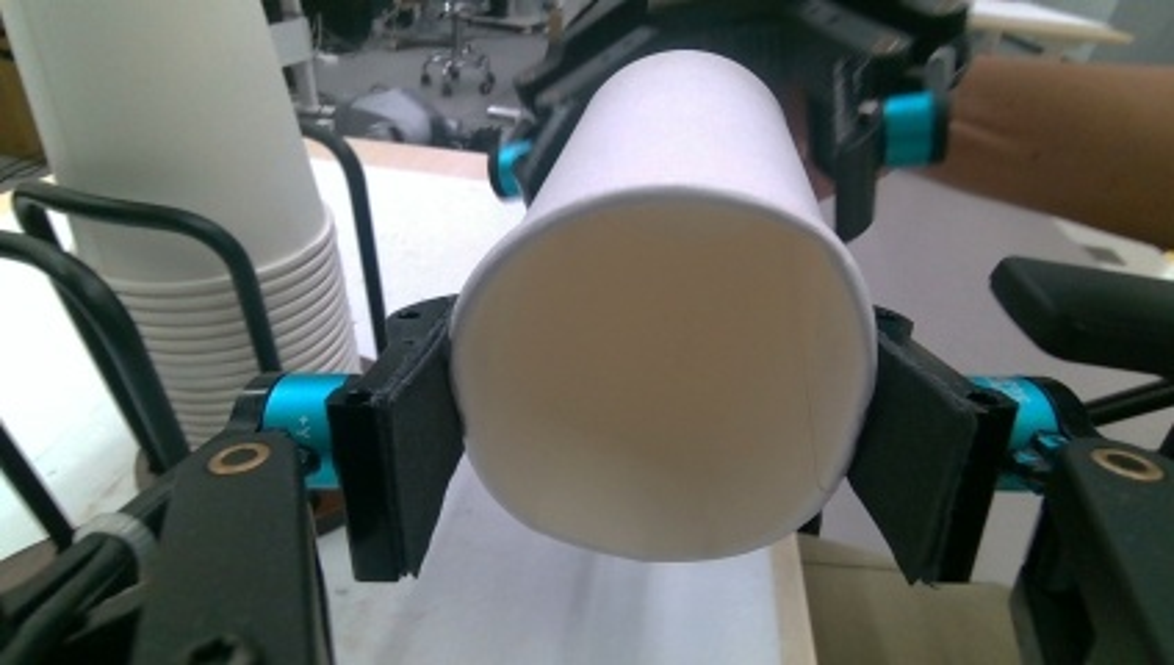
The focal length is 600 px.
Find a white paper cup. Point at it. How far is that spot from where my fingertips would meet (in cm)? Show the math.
Where the fingertips would meet: at (638, 372), depth ~ 11.4 cm
White paper cup: at (665, 336), depth ~ 8.6 cm
Forward = object depth - fingertip depth = 8.6 - 11.4 = -2.8 cm
Right of the fingertips ~ 0.2 cm
Down from the fingertips ~ -0.7 cm
Total distance = sqrt(forward**2 + right**2 + down**2) = sqrt((-2.8)**2 + 0.2**2 + (-0.7)**2) = 2.9 cm
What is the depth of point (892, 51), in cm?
13.0
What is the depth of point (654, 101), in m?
0.11
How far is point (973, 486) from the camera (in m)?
0.07
